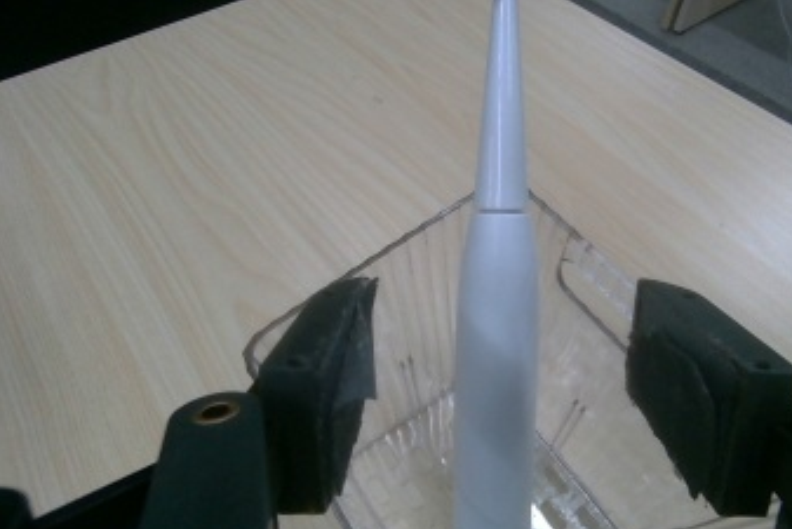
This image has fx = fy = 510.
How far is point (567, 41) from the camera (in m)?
0.40
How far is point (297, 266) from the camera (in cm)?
27.6
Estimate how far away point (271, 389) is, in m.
0.07
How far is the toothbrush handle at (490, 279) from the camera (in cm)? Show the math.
Actual span ≈ 2.1 cm
Endpoints: (461, 279), (537, 279)
Span in the image = 537 - 461 = 76 px
Depth = focal length · actual span / span in the image = 510 · 2.1 / 76 = 14.1 cm
